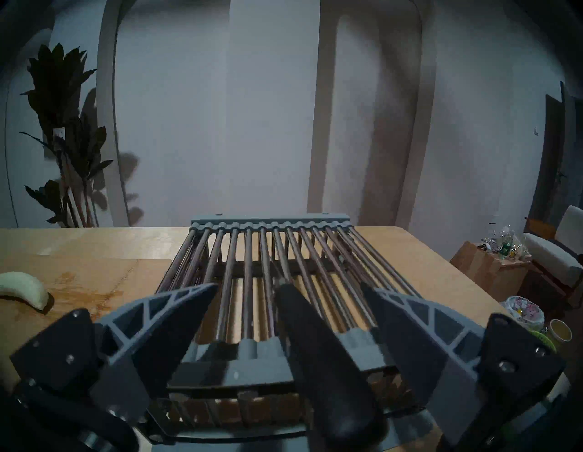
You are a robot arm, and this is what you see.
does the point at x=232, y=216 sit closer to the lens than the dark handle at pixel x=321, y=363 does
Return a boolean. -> false
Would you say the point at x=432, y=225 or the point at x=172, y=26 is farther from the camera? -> point at x=432, y=225
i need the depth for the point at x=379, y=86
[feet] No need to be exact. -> 5
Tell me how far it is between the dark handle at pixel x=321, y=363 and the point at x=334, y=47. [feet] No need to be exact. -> 6
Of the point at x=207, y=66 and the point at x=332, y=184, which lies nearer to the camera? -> point at x=207, y=66
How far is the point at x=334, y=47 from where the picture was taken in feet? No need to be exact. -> 4
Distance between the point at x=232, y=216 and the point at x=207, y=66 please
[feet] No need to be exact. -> 5
